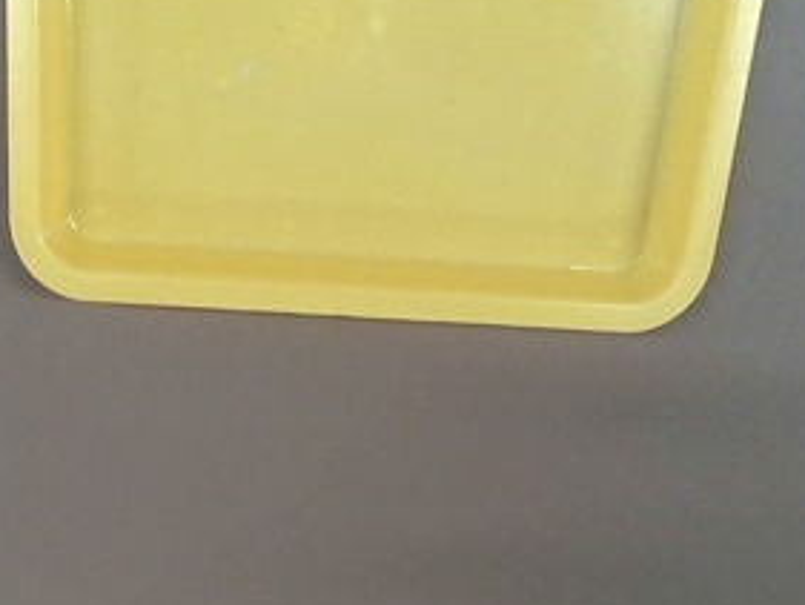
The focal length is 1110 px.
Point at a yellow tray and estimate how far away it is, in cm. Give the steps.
Position in the image: (373, 44)
Edge pixels: (10, 51), (749, 51)
Apparent size = 749 − 10 = 739 px
Actual size ≈ 33.2 cm
Depth = focal length × actual size / apparent size = 1110 × 33.2 / 739 = 49.9 cm
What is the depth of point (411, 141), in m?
0.533
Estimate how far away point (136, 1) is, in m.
0.511
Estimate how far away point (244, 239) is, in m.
0.549
